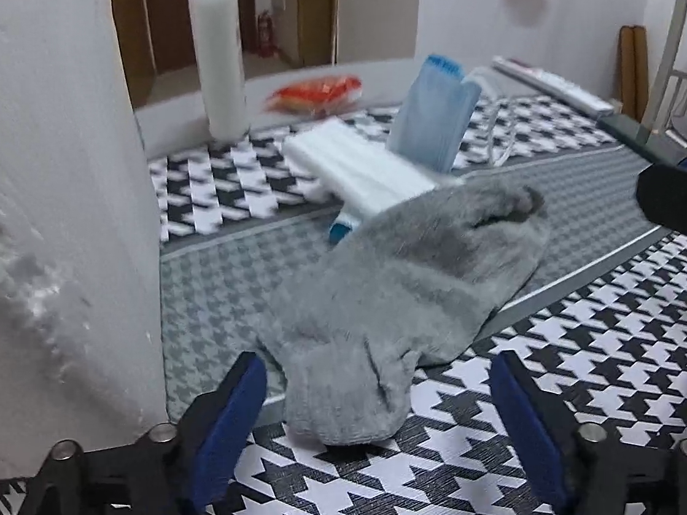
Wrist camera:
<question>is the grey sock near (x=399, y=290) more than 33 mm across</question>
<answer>Yes.</answer>
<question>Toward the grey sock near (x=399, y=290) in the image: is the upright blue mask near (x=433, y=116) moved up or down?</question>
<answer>Down.</answer>
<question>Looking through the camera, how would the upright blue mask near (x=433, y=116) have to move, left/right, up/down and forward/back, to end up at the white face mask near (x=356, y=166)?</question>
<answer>Left: 43 mm; down: 33 mm; back: 10 mm.</answer>
